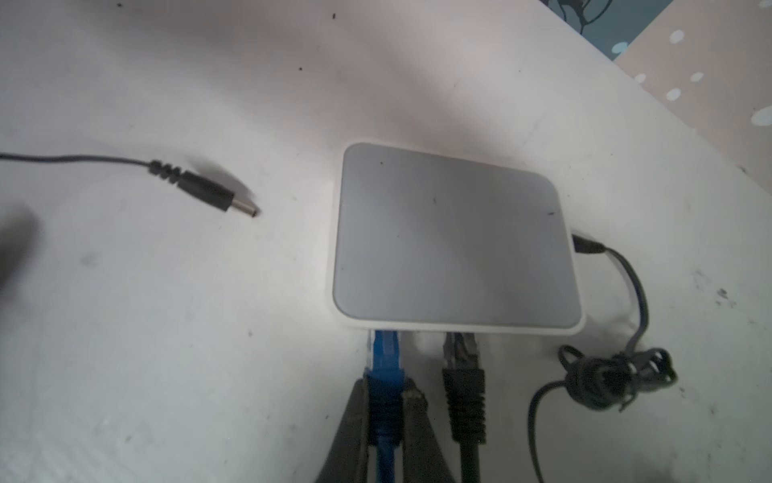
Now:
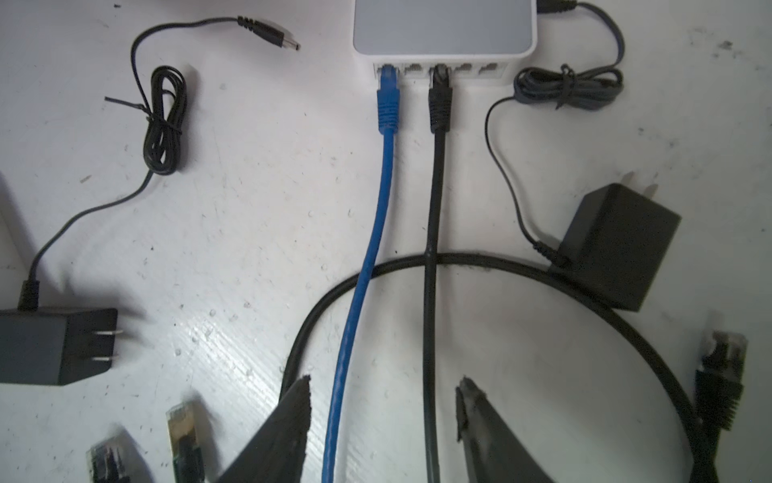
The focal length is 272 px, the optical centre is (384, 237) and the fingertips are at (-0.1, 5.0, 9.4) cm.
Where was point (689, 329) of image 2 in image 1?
out of view
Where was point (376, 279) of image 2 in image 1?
out of view
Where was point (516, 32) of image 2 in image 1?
[560, 297]
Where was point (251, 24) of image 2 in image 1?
[175, 175]
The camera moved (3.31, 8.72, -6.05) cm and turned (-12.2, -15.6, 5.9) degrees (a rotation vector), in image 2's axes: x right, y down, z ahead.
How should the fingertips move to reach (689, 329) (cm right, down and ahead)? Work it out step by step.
In image 1: out of view, so can't triangulate
Depth ~ 14.5 cm
Right of the camera ~ 16.3 cm
Down from the camera ~ 4.6 cm
From the fingertips = (right, down, depth) - fingertips = (16.3, 4.6, 14.5) - (-0.1, 5.0, 9.4) = (16.4, -0.4, 5.1) cm
Between the fingers? no
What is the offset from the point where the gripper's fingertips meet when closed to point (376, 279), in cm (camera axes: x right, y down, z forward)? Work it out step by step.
In image 1: out of view, so can't triangulate
Depth ~ 15.8 cm
Right of the camera = (x - centre x) * depth / focal length = (376 - 384) * 15.8 / 272 = -0.5 cm
Down from the camera = (y - centre y) * depth / focal length = (279 - 237) * 15.8 / 272 = 2.4 cm
From the fingertips = (right, down, depth) - fingertips = (-0.5, 2.4, 15.8) - (-0.1, 5.0, 9.4) = (-0.4, -2.6, 6.4) cm
Between the fingers? no
